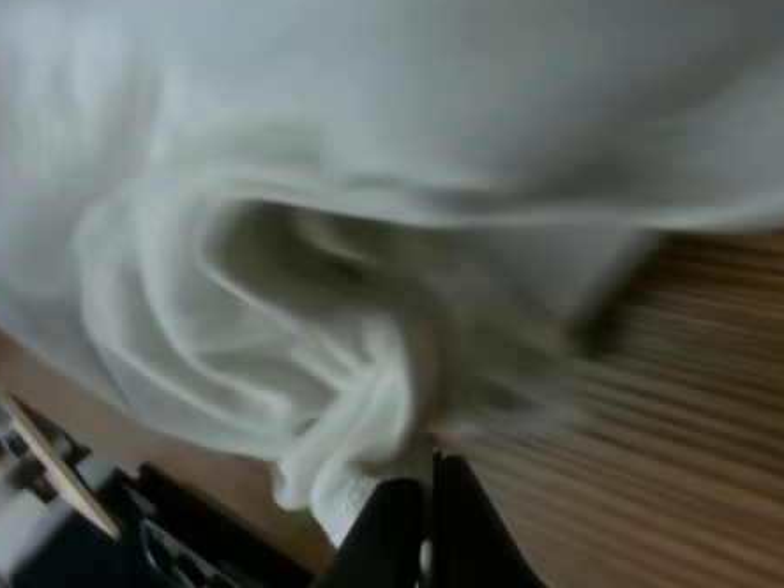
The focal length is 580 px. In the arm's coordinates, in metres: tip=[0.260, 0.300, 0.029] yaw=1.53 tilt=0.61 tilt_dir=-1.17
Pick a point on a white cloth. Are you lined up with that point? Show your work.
White cloth: pixel (143, 108)
Spot straight below the gripper: (525, 339)
Offset right in the image ≈ -0.093 m
Offset up in the image ≈ 0.033 m
Image right, in the arm's axes = (cos(yaw), sin(yaw)) = (cos(1.53), sin(1.53)) = (0.041, 0.999)
Image up, in the arm's axes = (-sin(yaw), cos(yaw)) = (-0.999, 0.041)
Move = offset right · image right + offset up · image up = -0.093 · (0.041, 0.999) + 0.033 · (-0.999, 0.041) = (-0.037, -0.092) m
Target = tip + move = (0.260, 0.300) + (-0.037, -0.092) = (0.223, 0.208) m
Length of the move = √((-0.037)² + (-0.092)²) = 0.099 m
Lined up (within 0.02 m)? 0.099 ≥ 0.02, so no
